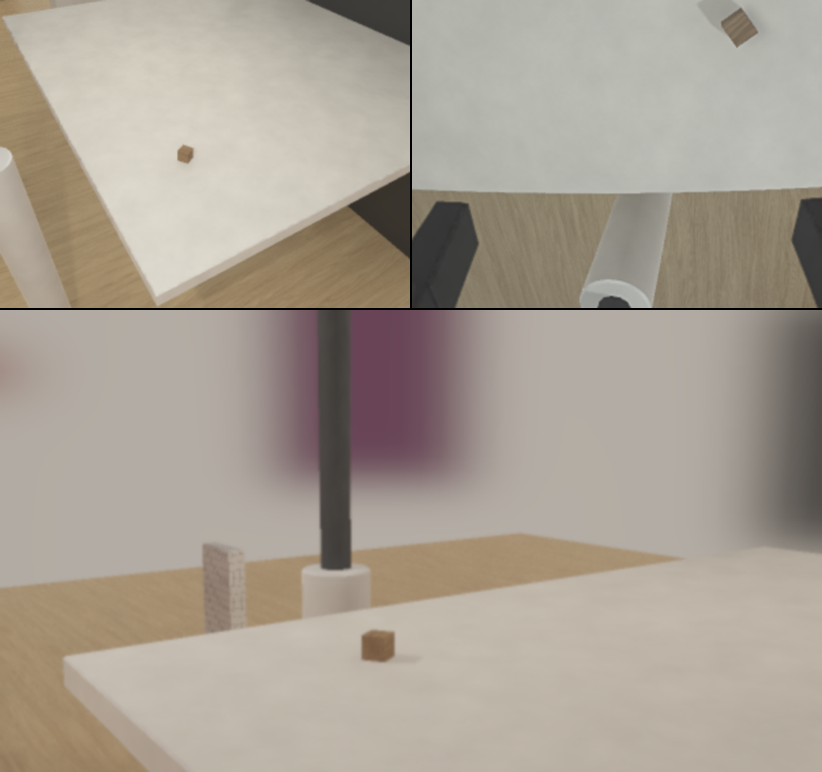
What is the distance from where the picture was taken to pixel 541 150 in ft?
1.629

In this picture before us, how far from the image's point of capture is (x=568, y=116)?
18.59 inches

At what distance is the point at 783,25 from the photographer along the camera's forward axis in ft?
1.278

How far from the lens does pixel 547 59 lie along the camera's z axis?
0.448 meters

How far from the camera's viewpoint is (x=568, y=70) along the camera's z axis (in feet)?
1.475

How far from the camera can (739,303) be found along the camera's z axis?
1.472 m

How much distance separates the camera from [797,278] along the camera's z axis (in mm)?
1386

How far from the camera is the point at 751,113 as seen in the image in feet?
1.421

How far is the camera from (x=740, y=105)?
43.2 cm
